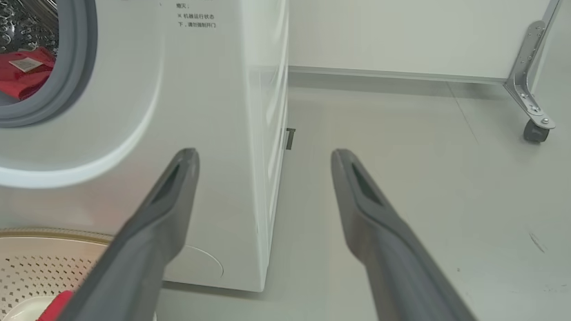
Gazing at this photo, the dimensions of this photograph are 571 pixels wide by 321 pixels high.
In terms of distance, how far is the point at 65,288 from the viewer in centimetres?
46.0

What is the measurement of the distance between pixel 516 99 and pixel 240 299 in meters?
0.744

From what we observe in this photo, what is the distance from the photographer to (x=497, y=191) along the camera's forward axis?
0.667m

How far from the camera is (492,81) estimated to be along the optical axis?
850mm

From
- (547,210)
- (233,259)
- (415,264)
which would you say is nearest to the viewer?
(415,264)

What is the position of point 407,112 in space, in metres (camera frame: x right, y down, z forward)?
(0.291, -0.116, 0.845)

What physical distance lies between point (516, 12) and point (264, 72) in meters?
0.683

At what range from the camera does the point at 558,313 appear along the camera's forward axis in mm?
502

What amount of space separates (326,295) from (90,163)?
35.9 cm

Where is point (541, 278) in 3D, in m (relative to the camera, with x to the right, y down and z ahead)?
(0.372, 0.171, 0.541)

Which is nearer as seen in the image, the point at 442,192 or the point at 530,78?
the point at 442,192

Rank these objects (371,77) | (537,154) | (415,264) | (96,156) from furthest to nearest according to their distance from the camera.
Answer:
(371,77)
(537,154)
(96,156)
(415,264)

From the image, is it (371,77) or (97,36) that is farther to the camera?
(371,77)

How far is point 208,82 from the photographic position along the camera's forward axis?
253 mm

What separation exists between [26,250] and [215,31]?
397 mm

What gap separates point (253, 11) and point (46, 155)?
0.920ft

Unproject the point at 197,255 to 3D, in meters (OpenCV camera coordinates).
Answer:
(-0.107, 0.116, 0.421)

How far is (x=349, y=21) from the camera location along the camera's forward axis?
76.8 centimetres

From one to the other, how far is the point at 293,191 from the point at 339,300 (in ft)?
0.682

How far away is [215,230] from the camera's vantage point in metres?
0.384

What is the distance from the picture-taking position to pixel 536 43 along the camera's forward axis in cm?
76.3

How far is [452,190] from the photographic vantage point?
2.183 ft
